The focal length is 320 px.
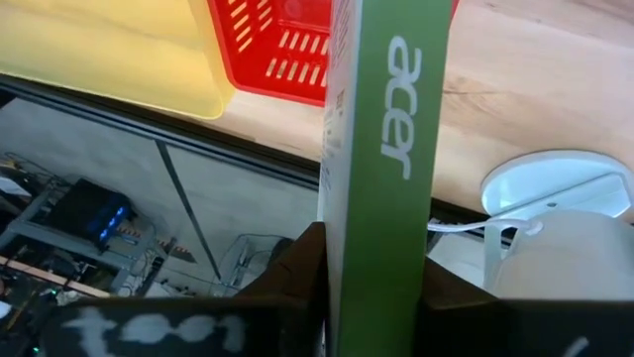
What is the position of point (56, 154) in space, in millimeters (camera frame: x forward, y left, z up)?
(2630, 2174, 228)

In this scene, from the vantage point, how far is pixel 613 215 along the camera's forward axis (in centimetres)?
24.3

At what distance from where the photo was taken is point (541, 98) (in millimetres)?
207

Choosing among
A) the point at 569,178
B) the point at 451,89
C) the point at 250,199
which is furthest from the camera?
the point at 250,199

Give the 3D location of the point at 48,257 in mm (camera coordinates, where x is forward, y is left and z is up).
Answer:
(2808, 2401, -668)

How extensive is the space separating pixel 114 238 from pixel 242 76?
3.462 m

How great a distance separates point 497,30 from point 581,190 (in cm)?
14.7

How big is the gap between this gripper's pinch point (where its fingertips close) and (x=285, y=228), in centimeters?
248.2

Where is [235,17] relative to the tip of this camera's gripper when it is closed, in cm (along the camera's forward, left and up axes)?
(5.9, 5.4, 10.6)

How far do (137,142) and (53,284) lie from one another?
65.94 inches

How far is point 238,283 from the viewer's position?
2996 mm

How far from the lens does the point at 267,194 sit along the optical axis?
219.8 cm

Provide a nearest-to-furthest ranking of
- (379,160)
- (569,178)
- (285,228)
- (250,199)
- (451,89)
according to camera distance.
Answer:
(379,160)
(451,89)
(569,178)
(250,199)
(285,228)

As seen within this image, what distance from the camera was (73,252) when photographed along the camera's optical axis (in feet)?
9.235

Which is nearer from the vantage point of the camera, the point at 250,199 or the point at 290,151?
the point at 290,151

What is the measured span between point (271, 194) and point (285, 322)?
7.120 feet

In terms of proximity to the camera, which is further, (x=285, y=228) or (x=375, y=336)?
(x=285, y=228)

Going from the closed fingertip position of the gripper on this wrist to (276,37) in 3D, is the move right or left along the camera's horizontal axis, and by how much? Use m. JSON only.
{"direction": "left", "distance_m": 0.037}

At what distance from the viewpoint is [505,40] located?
185 mm

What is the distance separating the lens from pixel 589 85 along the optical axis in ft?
0.628

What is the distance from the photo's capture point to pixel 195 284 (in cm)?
437.2

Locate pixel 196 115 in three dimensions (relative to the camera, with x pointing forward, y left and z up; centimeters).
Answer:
(21.6, 8.3, 4.5)

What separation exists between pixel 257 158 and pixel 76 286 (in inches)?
128.01

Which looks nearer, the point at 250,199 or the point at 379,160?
the point at 379,160

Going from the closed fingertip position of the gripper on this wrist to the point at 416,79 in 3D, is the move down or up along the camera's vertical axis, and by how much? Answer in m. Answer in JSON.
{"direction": "up", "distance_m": 0.038}

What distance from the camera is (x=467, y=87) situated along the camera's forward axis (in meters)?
0.216

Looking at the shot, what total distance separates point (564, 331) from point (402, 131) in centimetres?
3.7
